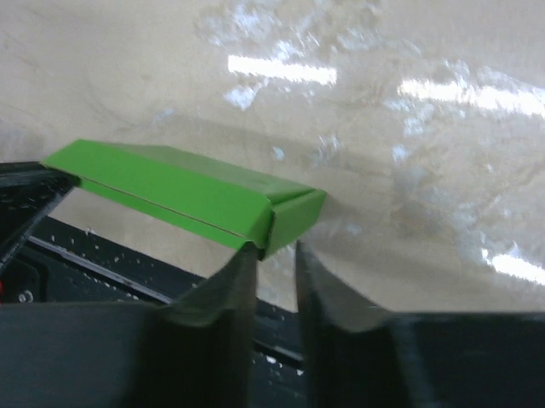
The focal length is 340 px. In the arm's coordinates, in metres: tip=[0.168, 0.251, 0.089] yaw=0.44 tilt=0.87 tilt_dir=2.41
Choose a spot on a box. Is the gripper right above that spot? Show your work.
Box: pixel (179, 191)
Where the gripper would land: (327, 226)
Gap right in the image ~ -0.042 m
Gap up in the image ~ 0.025 m
Image right, in the arm's axes = (cos(yaw), sin(yaw)) = (cos(0.44), sin(0.44)) = (0.905, 0.426)
Image up, in the arm's axes = (-sin(yaw), cos(yaw)) = (-0.426, 0.905)
Move = gap right * image right + gap up * image up = -0.042 * (0.905, 0.426) + 0.025 * (-0.426, 0.905) = (-0.049, 0.005) m
Goal = tip + move = (0.168, 0.251) + (-0.049, 0.005) = (0.119, 0.256) m
Length of the move = sqrt((-0.049)**2 + 0.005**2) = 0.049 m
Lined up (within 0.02 m)? 0.049 >= 0.02, so no
